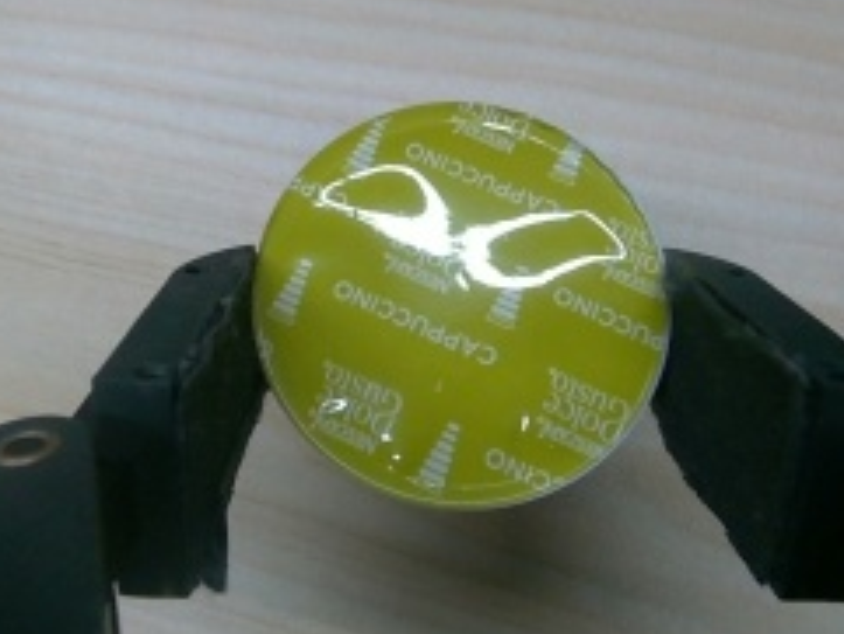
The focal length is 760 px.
Check whether the width of the round yellow-lidded coffee capsule is under 80 mm. Reply YES or NO.
YES
